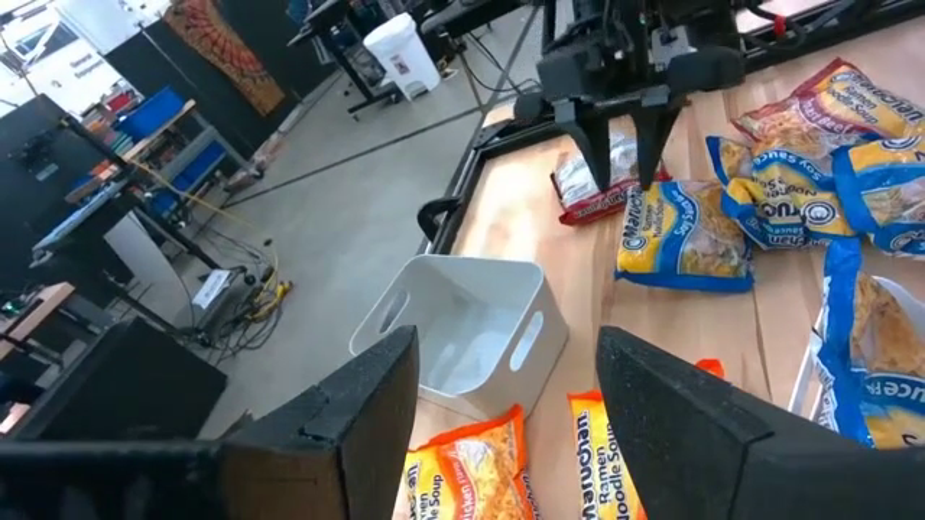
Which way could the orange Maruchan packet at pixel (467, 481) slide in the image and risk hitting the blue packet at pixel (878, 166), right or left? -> right
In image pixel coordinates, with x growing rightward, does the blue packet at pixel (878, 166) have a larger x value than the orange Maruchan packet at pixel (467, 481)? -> yes
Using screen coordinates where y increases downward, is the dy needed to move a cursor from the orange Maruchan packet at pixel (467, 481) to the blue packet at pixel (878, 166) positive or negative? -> negative
